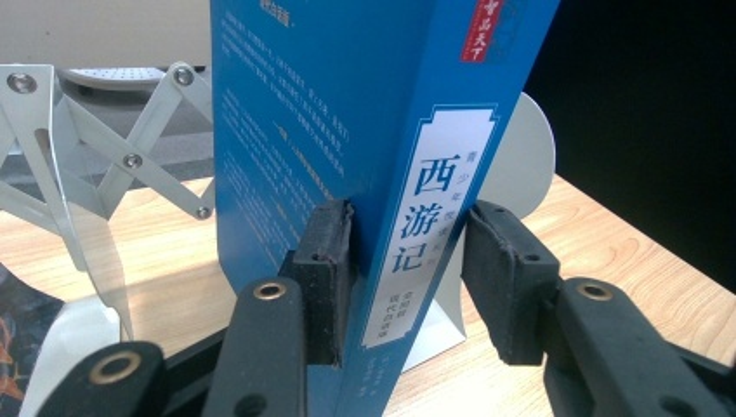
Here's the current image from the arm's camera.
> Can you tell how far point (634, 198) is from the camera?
roughly 97.0 cm
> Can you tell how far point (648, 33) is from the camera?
roughly 91.3 cm
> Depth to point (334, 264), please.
roughly 7.1 cm
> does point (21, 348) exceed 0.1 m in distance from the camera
yes
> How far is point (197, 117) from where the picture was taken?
roughly 165.9 cm
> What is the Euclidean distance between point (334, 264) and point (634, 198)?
roughly 114.1 cm
